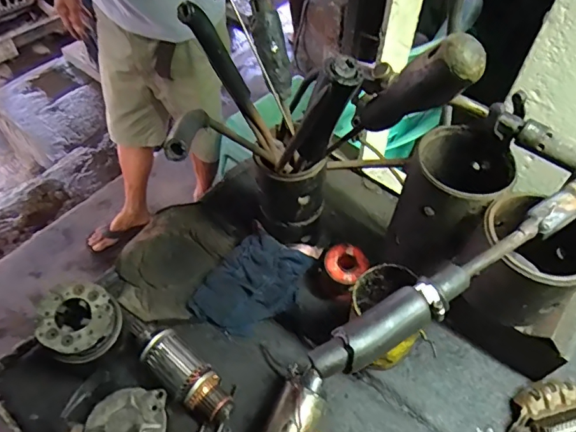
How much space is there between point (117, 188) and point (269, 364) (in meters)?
1.451

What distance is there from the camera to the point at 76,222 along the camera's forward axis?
165.0 centimetres

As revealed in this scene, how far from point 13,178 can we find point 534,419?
107.53 inches

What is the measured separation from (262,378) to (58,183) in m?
1.903

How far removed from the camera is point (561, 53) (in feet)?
1.891

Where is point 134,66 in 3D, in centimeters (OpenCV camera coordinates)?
(-36.6, -35.6, 109.4)

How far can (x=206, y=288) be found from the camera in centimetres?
56.7

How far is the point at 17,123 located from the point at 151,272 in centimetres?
236.3

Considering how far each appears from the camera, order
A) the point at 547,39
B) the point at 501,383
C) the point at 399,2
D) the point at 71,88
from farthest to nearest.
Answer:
the point at 71,88
the point at 547,39
the point at 501,383
the point at 399,2

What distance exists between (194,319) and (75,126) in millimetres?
2171

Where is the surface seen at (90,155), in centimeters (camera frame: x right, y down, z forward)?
(-94.5, -29.0, 218.4)

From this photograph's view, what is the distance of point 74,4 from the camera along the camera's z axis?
1.064 metres

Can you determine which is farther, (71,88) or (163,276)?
(71,88)

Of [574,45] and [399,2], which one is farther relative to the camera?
[574,45]

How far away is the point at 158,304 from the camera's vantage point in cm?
57.4

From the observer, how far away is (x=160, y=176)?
5.926ft

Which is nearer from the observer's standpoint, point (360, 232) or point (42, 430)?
point (42, 430)

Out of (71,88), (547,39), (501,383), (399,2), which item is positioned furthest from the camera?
(71,88)

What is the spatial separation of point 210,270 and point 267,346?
12.1 cm

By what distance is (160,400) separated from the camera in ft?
1.582

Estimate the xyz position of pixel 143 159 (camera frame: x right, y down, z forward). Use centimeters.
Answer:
(-46.5, -18.1, 147.5)

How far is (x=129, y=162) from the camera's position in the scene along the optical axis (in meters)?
1.428

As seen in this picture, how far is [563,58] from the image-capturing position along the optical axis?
1.899ft
